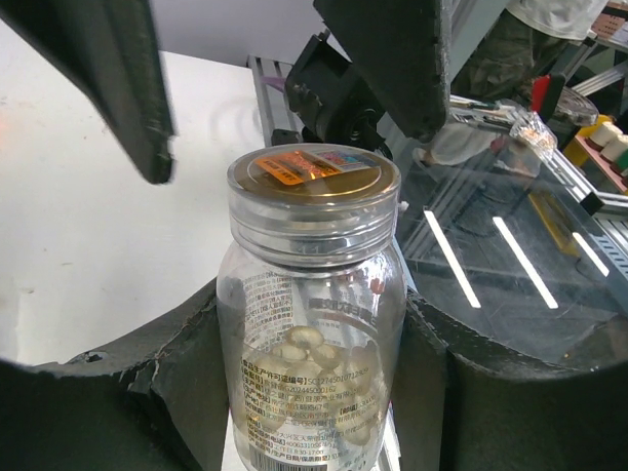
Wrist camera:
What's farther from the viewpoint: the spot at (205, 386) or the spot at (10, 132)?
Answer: the spot at (10, 132)
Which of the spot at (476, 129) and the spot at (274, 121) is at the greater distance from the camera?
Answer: the spot at (476, 129)
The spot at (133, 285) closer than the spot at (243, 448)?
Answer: no
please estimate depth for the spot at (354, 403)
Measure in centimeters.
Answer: 9.9 cm
